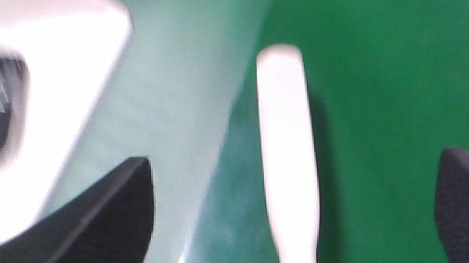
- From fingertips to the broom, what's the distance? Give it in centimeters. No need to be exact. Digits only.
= 22
